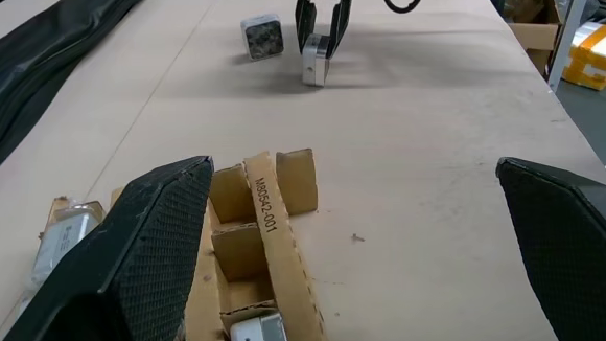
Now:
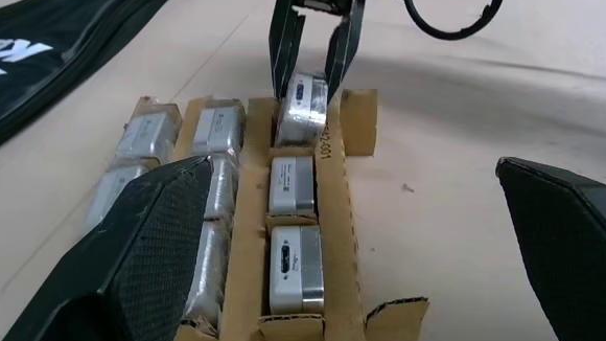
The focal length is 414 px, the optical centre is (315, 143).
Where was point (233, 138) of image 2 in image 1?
hidden
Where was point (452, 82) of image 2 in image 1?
[378, 119]
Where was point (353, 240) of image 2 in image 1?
[317, 318]
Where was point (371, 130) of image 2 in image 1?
[310, 187]
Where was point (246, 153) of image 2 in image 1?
hidden
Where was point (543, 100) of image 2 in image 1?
[464, 123]
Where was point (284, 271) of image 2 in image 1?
out of view
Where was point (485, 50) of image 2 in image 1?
[401, 82]
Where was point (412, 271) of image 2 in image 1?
[380, 329]
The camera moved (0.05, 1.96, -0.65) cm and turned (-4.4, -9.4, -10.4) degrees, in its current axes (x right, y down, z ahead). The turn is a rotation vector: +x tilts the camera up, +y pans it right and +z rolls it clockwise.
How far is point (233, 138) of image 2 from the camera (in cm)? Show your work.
Same point in image 1: hidden, so can't triangulate
Estimated depth ≈ 23.2 cm
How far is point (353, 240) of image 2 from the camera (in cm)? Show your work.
Same point in image 1: (317, 318)
Lens distortion: small
Corrected for the turn = (317, 318) rotated by (4.4, 9.4, 10.4) degrees = (356, 287)
Shift in y = 287 - 240 = 47 px
Pixels from centre = 287 - 143 = 144 px
Depth = (focal length · move down - pixels from centre · move ahead) / shift = (414 · 1.96 - 144 · (-0.65)) / 47 = (811.44 - (-93.6)) / 47 = 905.04 / 47 = 19.3 cm
